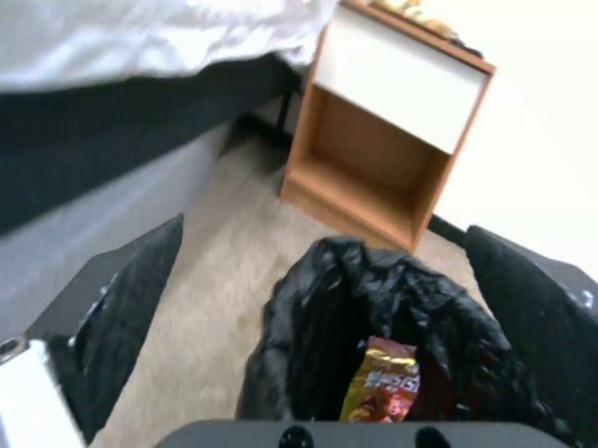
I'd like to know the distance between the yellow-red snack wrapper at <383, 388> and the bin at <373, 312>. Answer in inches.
3.1
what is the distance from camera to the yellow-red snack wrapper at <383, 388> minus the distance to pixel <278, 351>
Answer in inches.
4.7
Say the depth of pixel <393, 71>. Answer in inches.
27.7
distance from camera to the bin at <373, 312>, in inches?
11.6
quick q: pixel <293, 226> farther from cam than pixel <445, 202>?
No
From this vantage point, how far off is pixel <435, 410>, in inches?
12.8
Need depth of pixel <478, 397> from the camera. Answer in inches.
11.7
